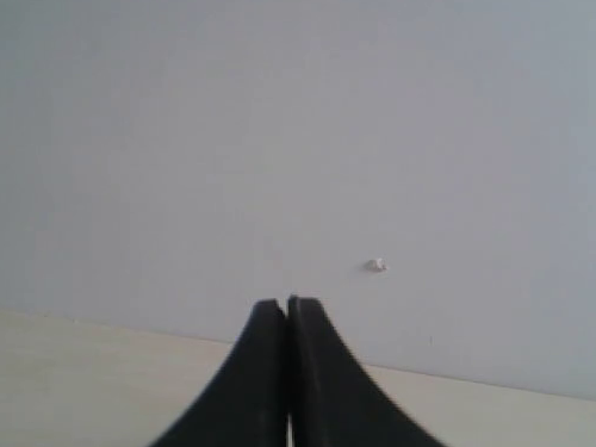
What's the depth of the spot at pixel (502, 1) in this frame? 21.7 in.
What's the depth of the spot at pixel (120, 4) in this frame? 22.0 in.
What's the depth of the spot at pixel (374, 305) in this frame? 26.8 in.
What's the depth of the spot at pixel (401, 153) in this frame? 24.0 in.
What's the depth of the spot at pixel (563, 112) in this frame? 23.2 in.
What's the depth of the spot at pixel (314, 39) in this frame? 22.3 in.
